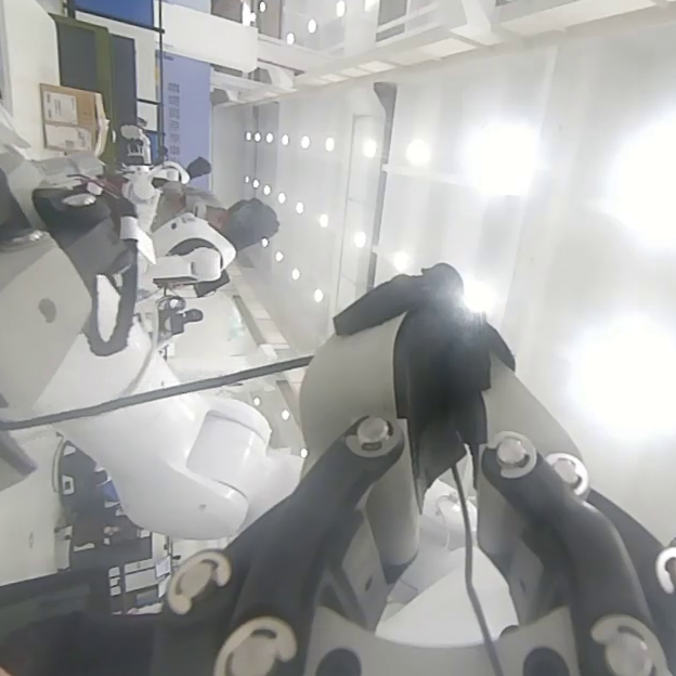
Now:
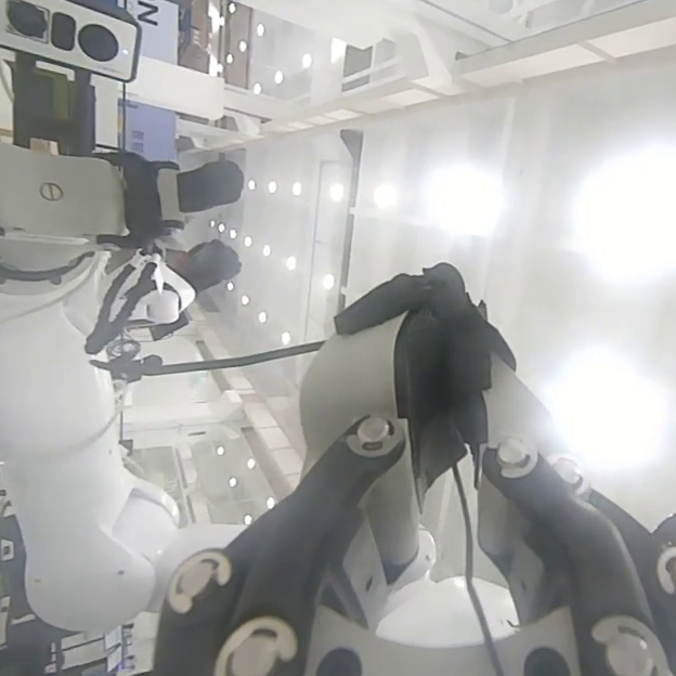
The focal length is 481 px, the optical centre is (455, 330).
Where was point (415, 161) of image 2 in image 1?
[450, 117]
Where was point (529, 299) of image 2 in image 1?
[563, 263]
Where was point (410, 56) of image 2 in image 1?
[447, 3]
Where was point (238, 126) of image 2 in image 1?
[272, 78]
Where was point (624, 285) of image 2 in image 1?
[663, 250]
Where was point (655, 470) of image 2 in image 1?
out of view
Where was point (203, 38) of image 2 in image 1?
out of view
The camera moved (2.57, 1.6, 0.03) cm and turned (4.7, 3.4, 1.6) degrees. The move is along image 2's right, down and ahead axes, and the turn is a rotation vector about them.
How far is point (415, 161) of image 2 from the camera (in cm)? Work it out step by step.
Same point in image 1: (450, 117)
Lens distortion: small
With the camera's turn undone = (450, 117) rotated by (-4.7, -3.4, -1.6) degrees = (417, 163)
Shift in x = 417 - 415 = 2 px, too small to triangulate
Depth ~ 615.8 cm
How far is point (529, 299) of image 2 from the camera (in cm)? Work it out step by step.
Same point in image 1: (563, 263)
Lens distortion: small
With the camera's turn undone = (563, 263) rotated by (-4.7, -3.4, -1.6) degrees = (531, 301)
Shift in x = 531 - 529 = 2 px, too small to triangulate
Depth ~ 508.8 cm
